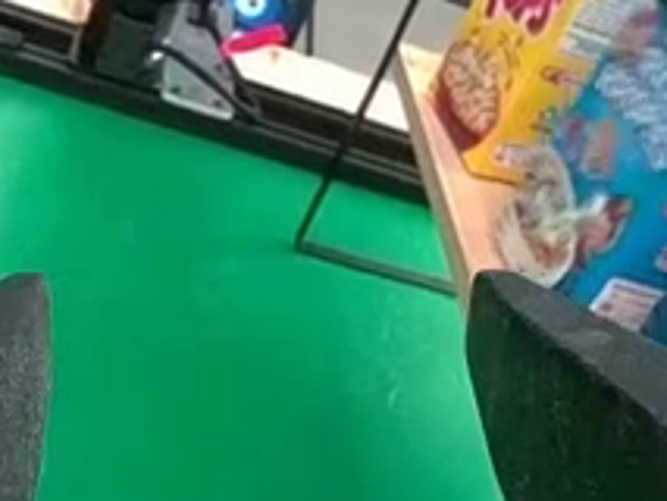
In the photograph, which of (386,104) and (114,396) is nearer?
(114,396)

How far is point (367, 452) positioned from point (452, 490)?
4.5 centimetres

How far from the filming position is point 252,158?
0.69 m

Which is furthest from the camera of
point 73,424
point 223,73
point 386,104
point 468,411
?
point 386,104

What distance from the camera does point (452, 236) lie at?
1.382 ft

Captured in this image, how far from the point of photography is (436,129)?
1.596 feet

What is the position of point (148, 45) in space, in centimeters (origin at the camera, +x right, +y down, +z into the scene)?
(-12.2, -13.5, 65.4)

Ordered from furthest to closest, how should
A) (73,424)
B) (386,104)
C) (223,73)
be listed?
(386,104), (223,73), (73,424)

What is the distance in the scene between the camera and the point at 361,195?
0.71 meters

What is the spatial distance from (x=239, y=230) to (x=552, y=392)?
1.746 feet

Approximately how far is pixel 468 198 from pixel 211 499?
17.0cm

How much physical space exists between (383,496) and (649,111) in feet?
0.76

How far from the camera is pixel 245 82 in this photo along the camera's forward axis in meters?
0.72

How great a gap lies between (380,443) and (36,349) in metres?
0.44

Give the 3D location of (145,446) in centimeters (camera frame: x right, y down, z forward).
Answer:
(-8.5, 8.7, 45.7)

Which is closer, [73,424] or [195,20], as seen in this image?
[73,424]

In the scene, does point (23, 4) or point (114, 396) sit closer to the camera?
point (114, 396)

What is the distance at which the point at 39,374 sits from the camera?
9.6 cm

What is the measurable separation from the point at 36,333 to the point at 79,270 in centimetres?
44.6

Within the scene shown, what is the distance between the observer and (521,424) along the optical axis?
99 millimetres

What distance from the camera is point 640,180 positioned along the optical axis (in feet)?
1.15

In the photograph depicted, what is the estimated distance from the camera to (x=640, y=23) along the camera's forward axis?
37.5 centimetres

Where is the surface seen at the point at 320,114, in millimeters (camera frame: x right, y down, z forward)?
(-11, -99, 736)
